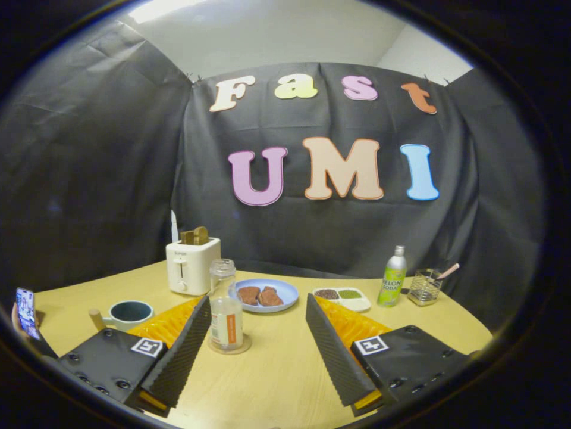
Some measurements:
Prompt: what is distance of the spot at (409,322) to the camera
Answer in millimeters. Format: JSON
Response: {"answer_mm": 341}

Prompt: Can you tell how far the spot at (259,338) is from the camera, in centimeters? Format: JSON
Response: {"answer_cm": 32.2}

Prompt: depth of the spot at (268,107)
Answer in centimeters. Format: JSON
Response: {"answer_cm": 96.8}

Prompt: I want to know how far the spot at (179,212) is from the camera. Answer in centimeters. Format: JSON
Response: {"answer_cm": 107.1}

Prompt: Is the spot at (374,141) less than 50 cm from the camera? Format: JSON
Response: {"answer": false}

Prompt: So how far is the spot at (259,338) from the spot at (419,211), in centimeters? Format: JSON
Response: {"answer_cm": 83.8}

